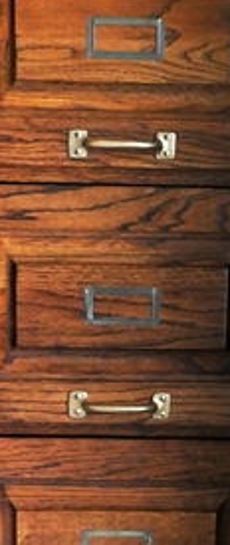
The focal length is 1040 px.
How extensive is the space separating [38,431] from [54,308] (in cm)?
14

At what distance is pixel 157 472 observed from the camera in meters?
1.20

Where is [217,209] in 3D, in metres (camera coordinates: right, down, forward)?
(0.11, -0.07, 1.17)

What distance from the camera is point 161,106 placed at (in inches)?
45.5

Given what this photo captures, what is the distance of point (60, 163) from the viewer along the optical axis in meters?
1.16

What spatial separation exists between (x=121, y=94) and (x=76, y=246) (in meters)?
0.17

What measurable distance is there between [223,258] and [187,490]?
27 cm

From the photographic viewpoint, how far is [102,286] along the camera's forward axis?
1180 mm

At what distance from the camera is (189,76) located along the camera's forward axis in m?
1.15

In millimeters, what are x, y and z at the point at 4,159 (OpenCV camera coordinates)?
(-120, -122, 1160)

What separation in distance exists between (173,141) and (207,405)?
30 cm

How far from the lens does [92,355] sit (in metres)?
1.19

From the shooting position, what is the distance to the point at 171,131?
1.16m

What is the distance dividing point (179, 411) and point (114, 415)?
0.08 meters

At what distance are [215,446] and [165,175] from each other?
315mm

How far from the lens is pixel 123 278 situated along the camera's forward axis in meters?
1.18

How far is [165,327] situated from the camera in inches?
46.6

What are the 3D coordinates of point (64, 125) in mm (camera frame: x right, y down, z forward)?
(-55, -157, 1155)
